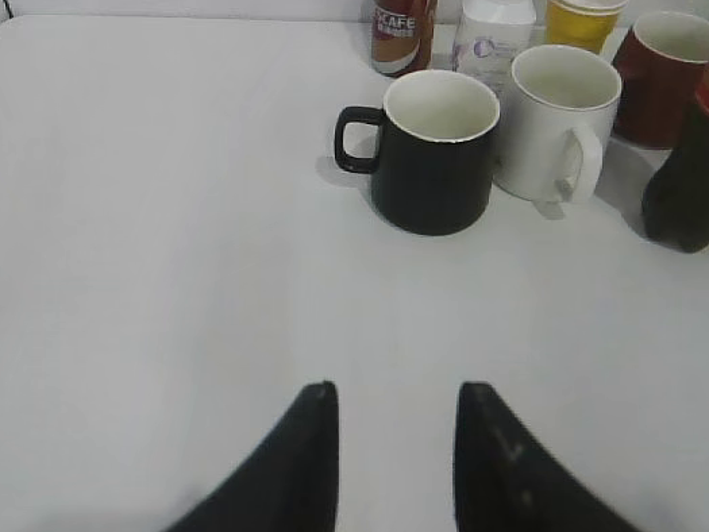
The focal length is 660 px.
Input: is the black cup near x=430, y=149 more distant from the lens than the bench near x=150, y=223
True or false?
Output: false
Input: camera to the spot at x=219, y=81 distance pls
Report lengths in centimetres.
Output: The camera is 59.5 centimetres from the spot at x=219, y=81.
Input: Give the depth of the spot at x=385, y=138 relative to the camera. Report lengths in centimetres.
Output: It's about 43.6 centimetres away.
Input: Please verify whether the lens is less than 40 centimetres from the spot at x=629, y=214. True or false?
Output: false
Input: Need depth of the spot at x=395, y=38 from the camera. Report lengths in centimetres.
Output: 57.7 centimetres, roughly.
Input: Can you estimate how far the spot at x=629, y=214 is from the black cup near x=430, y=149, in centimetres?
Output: 18.7 centimetres
